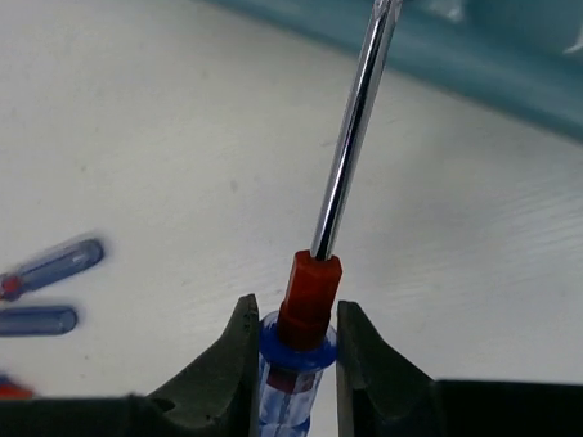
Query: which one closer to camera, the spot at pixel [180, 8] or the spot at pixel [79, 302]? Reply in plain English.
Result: Depth-wise, of the spot at pixel [180, 8] and the spot at pixel [79, 302], the nearer is the spot at pixel [180, 8].
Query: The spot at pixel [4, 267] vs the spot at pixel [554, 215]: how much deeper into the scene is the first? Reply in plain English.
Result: Depth-wise, the spot at pixel [4, 267] exceeds the spot at pixel [554, 215] by 0.101 m.
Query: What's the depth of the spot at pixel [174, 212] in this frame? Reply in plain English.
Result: The camera sees the spot at pixel [174, 212] at a depth of 0.309 m.
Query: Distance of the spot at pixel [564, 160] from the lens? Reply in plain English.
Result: The camera is separated from the spot at pixel [564, 160] by 0.245 m.
